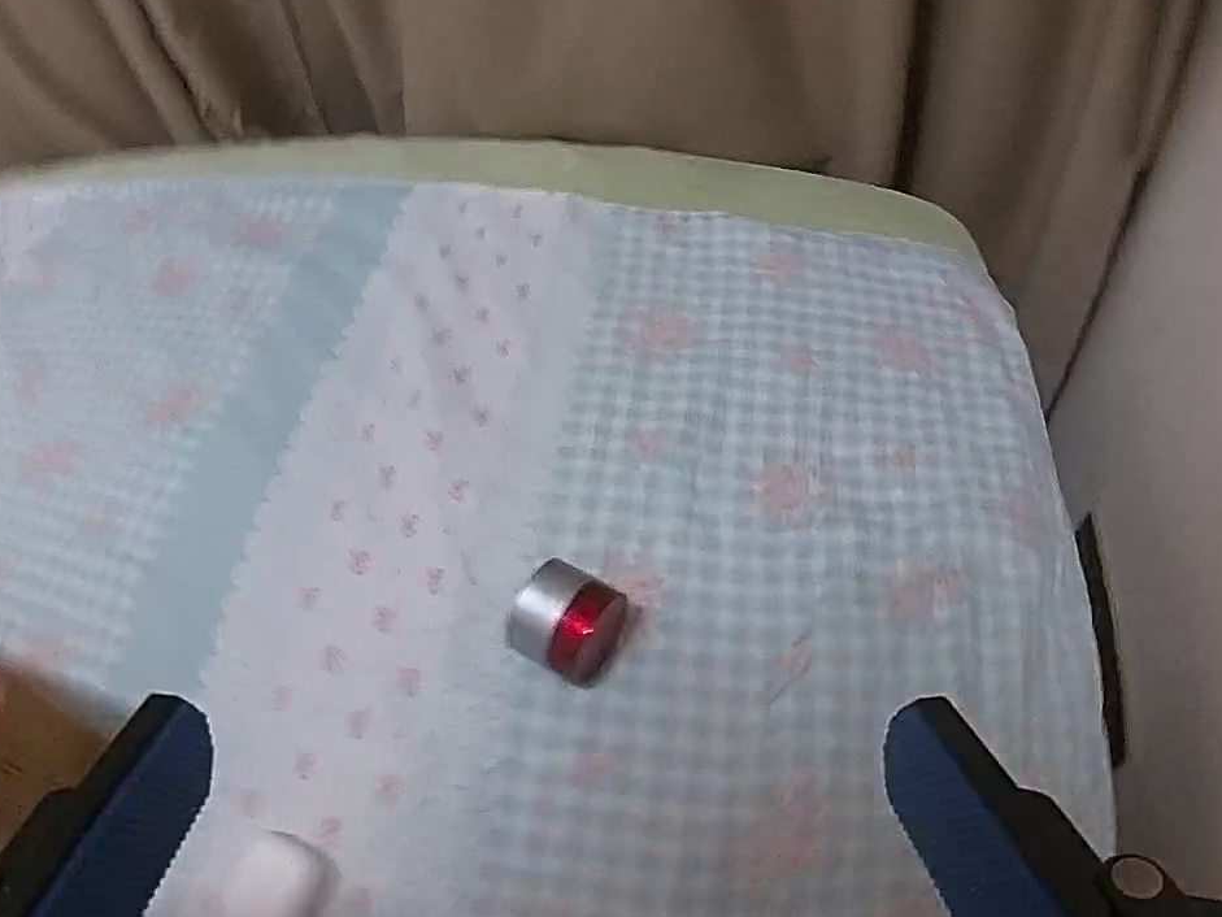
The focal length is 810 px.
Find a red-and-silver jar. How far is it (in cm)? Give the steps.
Location: (568, 620)
Opposite edges: (540, 666), (594, 577)
Span in the image = √((594 - 540)² + (666 - 577)²) = 104 px
True span ≈ 5.2 cm
Depth = focal length × true span / span in the image = 810 × 5.2 / 104 = 40.5 cm
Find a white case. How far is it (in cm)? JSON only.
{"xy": [279, 890], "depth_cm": 34.3}
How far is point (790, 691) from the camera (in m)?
0.397
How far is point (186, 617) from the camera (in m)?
0.440
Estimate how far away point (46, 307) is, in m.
0.631
